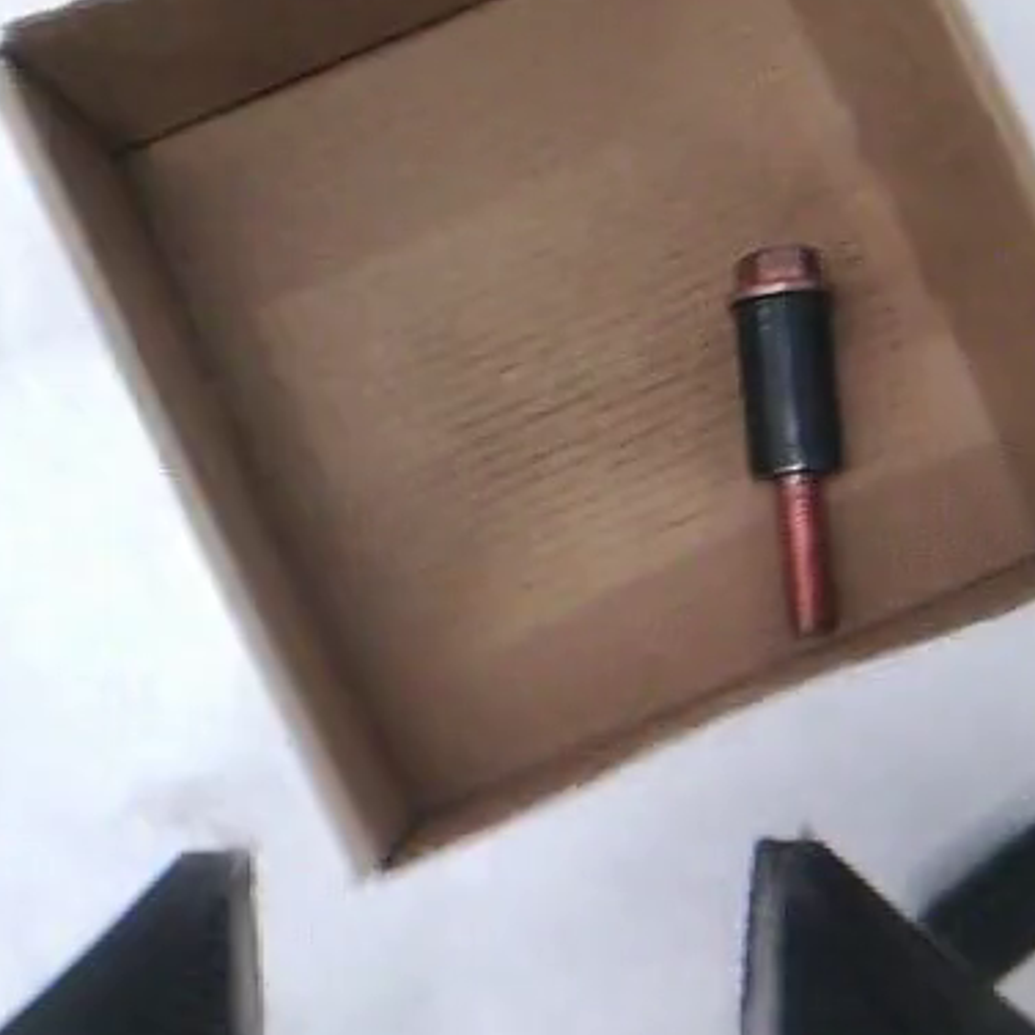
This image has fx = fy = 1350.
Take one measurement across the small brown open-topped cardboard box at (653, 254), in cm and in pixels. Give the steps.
Physical size ≈ 15.3 cm
Opposite edges: (175, 472), (1002, 96)
Size in pixels = √((1002 - 175)² + (472 - 96)²) = 908 px
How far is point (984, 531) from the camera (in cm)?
27.0
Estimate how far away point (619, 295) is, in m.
0.273
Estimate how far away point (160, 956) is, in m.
0.093
